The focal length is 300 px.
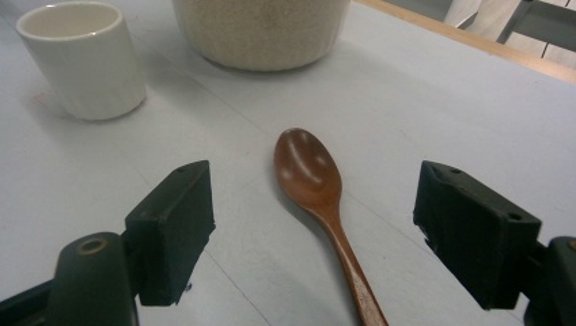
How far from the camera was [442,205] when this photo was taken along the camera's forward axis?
0.08m

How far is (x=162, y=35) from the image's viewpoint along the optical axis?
33.4 centimetres

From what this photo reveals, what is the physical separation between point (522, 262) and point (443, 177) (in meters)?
0.03

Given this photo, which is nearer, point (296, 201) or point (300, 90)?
point (296, 201)

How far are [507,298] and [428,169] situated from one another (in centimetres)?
3.7

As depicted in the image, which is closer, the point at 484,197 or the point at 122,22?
the point at 484,197

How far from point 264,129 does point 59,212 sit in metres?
0.14

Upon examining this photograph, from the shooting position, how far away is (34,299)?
5.6 cm

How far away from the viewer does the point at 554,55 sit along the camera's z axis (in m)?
1.59

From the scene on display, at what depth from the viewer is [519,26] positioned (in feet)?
4.50

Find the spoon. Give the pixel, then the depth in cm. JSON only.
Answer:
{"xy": [319, 204], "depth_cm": 18.1}

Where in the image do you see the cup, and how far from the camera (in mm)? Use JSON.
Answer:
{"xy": [83, 57], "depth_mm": 190}

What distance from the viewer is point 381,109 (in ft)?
0.87

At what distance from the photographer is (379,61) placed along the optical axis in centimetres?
32.2

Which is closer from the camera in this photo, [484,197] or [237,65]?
[484,197]

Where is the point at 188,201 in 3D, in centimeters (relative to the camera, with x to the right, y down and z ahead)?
(-2.6, 1.0, 7.8)

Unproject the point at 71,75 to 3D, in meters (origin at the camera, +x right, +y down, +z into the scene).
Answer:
(-0.144, -0.058, 0.195)

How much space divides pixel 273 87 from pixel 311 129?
65mm

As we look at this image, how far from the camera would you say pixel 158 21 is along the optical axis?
0.36 metres
